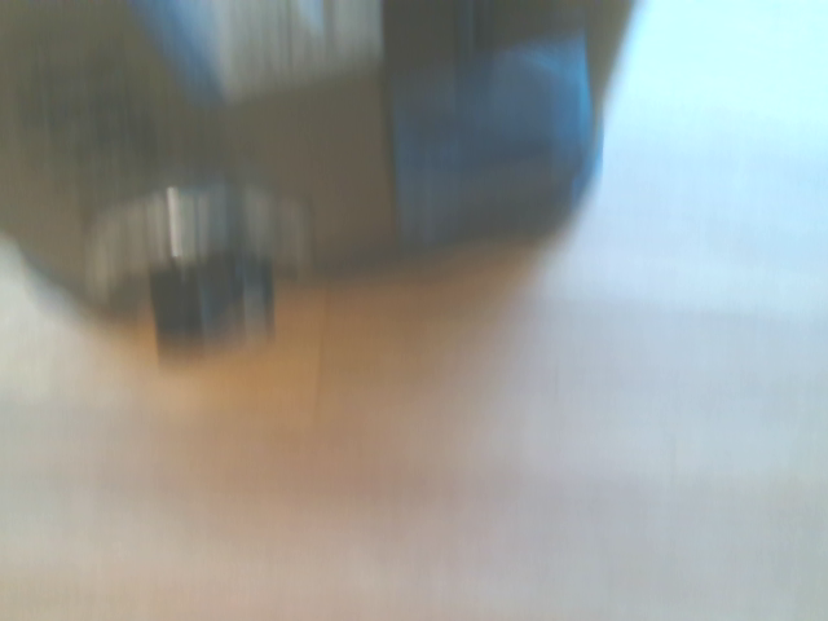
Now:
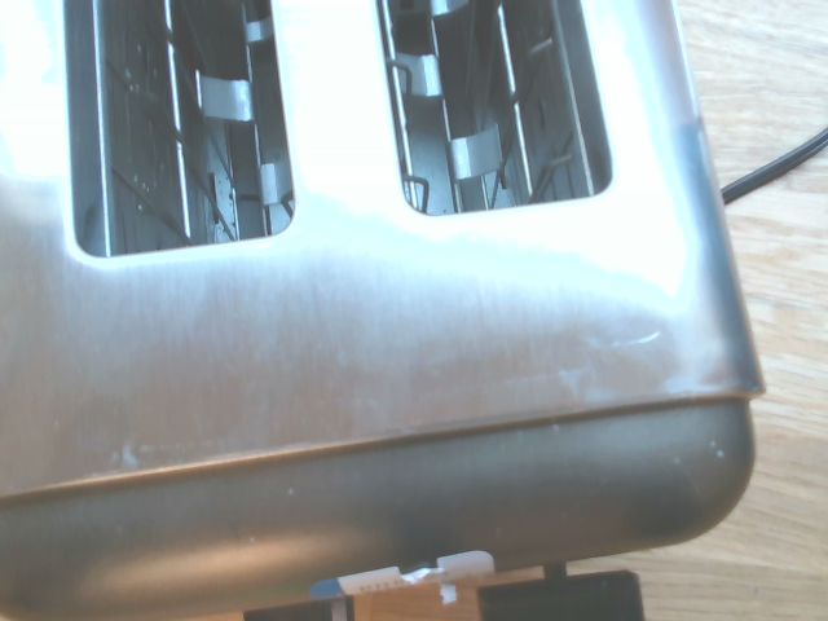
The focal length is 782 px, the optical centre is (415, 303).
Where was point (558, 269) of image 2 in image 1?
out of view
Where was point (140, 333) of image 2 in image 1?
out of view
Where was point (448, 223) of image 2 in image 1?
out of view
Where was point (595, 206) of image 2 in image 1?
out of view
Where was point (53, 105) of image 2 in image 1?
out of view
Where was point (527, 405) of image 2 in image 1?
out of view
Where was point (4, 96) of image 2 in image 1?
out of view
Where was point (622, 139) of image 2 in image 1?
out of view
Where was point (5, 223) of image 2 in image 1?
out of view
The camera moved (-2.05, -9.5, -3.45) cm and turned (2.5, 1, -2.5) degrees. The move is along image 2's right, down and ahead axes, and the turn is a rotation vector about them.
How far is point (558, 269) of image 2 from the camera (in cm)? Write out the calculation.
Match in image 1: out of view, so can't triangulate
Depth: about 13.1 cm
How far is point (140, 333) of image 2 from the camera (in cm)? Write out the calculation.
Match in image 1: out of view, so can't triangulate
Depth: about 12.8 cm
